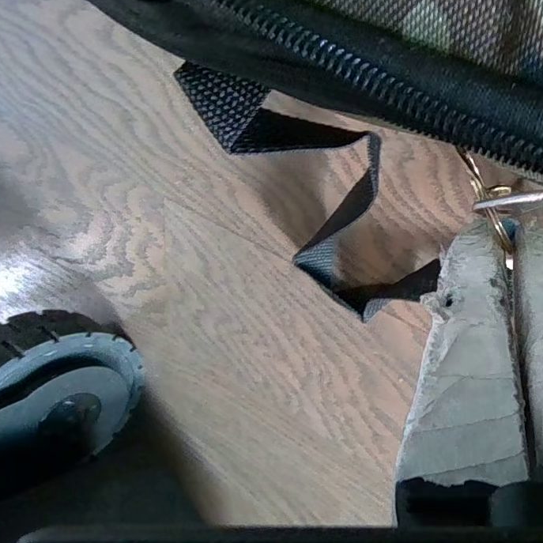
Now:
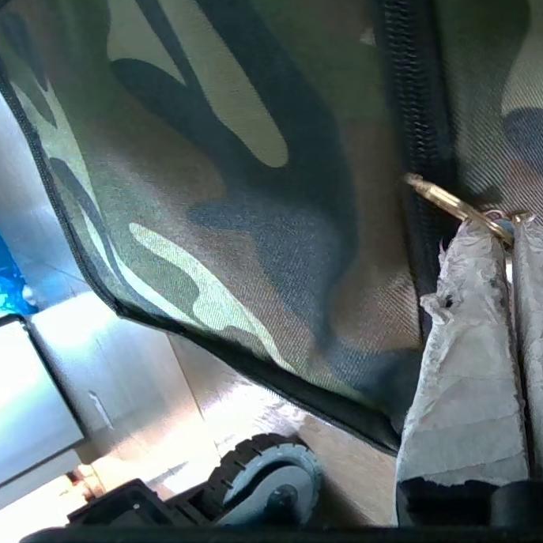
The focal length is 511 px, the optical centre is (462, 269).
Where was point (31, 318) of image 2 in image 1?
out of view
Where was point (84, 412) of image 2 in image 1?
out of view
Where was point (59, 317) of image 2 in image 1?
out of view
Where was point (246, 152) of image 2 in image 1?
out of view
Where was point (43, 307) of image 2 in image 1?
out of view
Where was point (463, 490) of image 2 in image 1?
on the gripper
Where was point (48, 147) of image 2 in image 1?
out of view
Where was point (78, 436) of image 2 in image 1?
out of view
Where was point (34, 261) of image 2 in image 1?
out of view
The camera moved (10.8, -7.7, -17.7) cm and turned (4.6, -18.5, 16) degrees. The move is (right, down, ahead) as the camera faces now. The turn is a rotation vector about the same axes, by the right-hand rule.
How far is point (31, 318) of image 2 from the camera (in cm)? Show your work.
Match in image 1: out of view, so can't triangulate
Estimated depth ≈ 184.2 cm
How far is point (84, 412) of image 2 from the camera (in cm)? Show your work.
Match in image 1: out of view, so can't triangulate
Estimated depth ≈ 208.7 cm
